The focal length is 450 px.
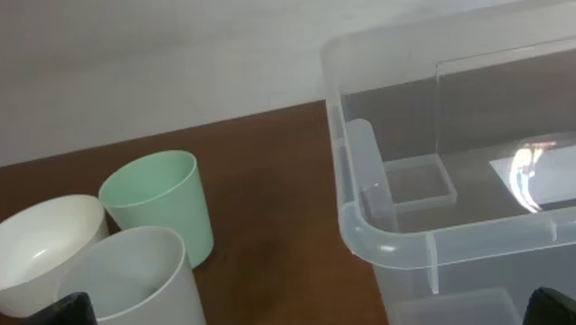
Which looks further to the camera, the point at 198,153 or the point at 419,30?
the point at 198,153

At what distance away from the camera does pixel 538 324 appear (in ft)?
0.29

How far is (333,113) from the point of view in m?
0.25

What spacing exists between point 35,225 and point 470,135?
41.7 cm

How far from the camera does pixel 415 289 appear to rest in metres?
0.17

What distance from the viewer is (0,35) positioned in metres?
0.58

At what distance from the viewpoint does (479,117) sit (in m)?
0.40

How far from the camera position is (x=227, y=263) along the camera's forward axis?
0.38 metres

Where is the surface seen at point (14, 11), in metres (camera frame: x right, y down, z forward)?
(-0.335, -0.186, 0.565)

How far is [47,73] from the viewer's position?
0.60m

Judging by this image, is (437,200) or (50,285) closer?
(50,285)

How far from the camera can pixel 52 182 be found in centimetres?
58.0

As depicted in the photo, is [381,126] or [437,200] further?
[381,126]

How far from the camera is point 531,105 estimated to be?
39.6 cm

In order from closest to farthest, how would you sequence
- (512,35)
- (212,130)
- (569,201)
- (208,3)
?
(569,201) < (512,35) < (208,3) < (212,130)

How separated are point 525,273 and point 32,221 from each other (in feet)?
1.37

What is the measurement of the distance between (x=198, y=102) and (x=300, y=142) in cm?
17.7

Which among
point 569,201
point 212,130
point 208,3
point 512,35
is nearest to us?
point 569,201

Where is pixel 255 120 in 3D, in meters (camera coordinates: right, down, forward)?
(-0.043, -0.057, 0.608)

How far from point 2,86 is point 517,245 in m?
0.66

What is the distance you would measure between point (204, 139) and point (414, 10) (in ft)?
1.05

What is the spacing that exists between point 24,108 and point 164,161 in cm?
35.7

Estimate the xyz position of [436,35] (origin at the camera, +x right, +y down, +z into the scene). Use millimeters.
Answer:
(125, -107, 364)
